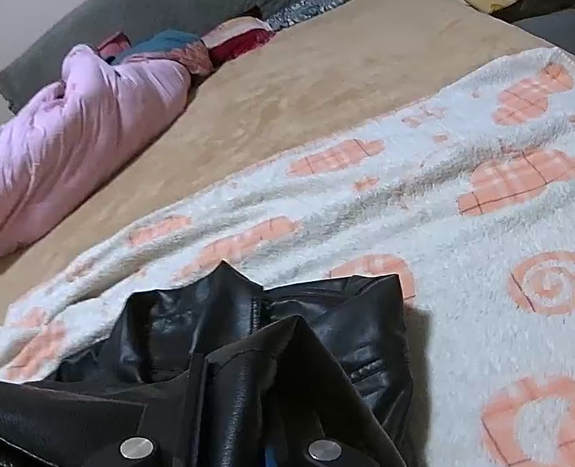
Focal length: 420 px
Input: closest to cam between the surface at 251,93 and the blanket at 538,228?
Output: The blanket at 538,228
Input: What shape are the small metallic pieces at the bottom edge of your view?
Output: They are round, like small discs.
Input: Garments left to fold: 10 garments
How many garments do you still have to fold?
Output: I still have 10 garments to fold.
Input: How far does the jacket at 328,322 lie from the point of view of this shot? No need to be exact. Write numbers in words.
Output: Twenty-nine centimetres
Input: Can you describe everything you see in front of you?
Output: I see a shiny black item, which looks like leather or a similar material, on a white cloth with a faded pattern. The cloth lies over a tan surface that looks like a bed. Further back there is a puffy item and a small pile of other fabrics.
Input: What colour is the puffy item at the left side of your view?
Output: Light pink.
Input: Estimate depth: the surface at 413,310. No need to be exact. Write numbers in words.
Output: Thirty-two centimetres
